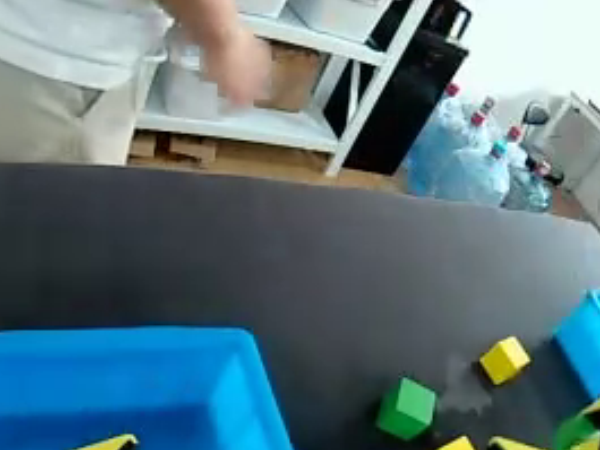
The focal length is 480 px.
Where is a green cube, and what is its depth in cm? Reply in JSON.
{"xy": [408, 410], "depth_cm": 31.6}
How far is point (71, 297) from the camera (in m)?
0.297
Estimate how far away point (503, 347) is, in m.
0.406
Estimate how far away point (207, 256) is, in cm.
37.4
